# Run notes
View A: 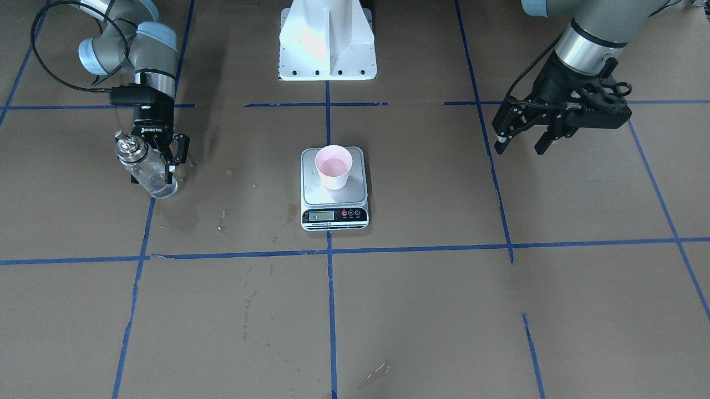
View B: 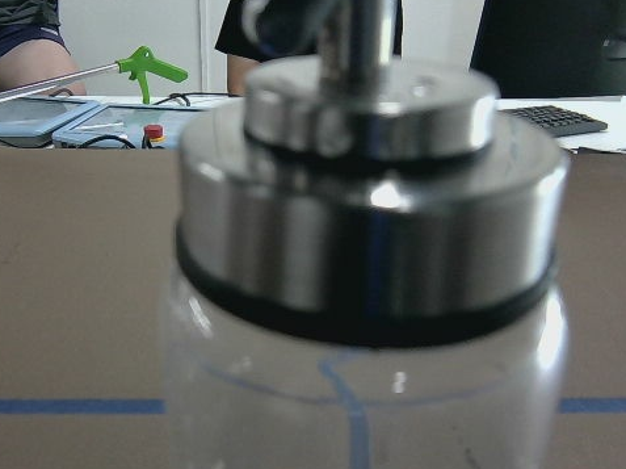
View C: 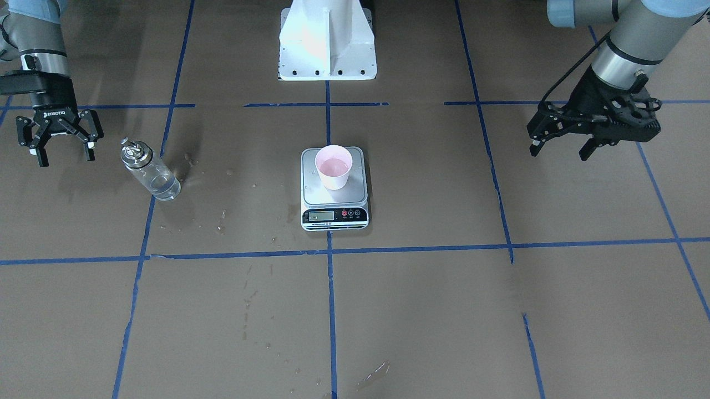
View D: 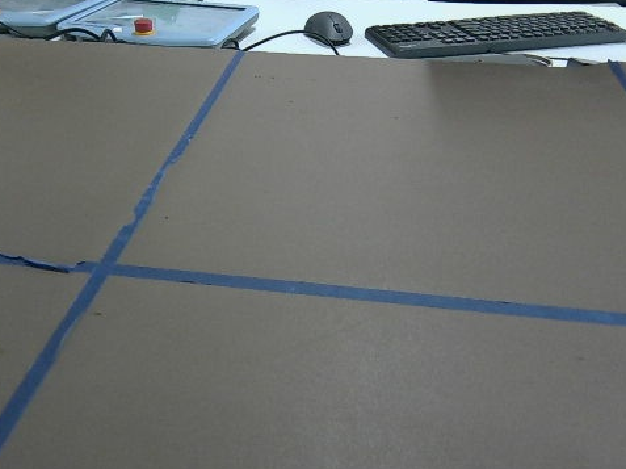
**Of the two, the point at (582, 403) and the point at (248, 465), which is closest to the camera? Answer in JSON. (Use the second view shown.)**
{"value": "point at (248, 465)"}

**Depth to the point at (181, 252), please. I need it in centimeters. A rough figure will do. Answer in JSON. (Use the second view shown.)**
{"value_cm": 35}

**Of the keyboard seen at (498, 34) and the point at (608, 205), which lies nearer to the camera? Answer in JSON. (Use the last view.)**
{"value": "point at (608, 205)"}

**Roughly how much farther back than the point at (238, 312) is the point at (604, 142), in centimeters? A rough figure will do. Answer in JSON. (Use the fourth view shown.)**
{"value_cm": 19}

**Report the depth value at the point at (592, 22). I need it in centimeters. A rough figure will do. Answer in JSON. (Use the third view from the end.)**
{"value_cm": 76}

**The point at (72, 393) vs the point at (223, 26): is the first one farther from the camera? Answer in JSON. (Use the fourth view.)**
{"value": false}

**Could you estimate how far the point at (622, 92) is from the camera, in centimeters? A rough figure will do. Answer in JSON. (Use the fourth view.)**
{"value_cm": 61}

